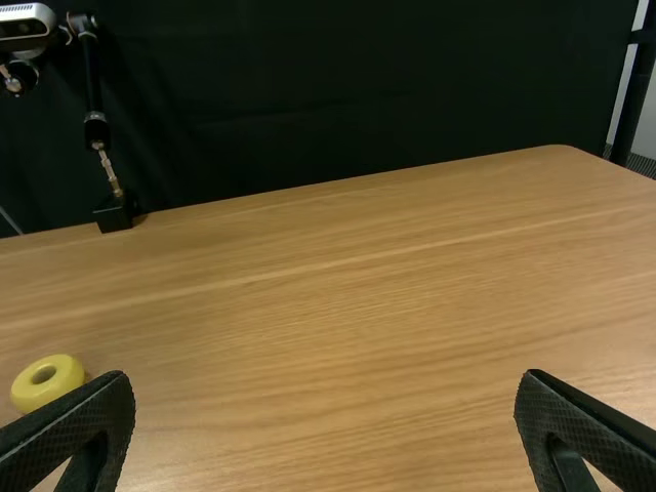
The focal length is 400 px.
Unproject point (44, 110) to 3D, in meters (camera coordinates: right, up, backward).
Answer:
(-0.435, 0.217, -0.619)

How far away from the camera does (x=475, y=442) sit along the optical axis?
0.779ft

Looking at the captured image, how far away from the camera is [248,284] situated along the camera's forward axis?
0.411m

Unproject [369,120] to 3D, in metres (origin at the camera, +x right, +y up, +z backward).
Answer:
(0.087, 0.230, -0.718)

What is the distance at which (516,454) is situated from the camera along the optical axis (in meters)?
0.228

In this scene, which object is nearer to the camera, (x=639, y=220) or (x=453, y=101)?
(x=639, y=220)

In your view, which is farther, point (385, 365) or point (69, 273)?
point (69, 273)

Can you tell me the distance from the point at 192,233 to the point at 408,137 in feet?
1.427

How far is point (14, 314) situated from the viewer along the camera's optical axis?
1.377ft

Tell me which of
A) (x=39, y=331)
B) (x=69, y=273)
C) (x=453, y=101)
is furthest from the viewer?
(x=453, y=101)

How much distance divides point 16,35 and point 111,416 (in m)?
0.493

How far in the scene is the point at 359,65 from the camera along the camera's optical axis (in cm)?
67.0

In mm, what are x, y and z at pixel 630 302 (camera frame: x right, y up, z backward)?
(252, -45, -319)

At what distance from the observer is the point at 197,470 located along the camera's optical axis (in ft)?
0.802

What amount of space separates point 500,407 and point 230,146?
2.012 feet

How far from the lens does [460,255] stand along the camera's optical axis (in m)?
0.408

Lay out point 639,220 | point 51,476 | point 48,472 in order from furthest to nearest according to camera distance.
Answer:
1. point 639,220
2. point 51,476
3. point 48,472

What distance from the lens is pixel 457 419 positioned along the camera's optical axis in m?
0.251

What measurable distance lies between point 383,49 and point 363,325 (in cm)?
51.8

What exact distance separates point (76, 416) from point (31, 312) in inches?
17.10

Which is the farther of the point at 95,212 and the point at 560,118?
the point at 560,118

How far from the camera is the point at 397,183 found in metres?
0.585

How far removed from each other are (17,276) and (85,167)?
249 millimetres
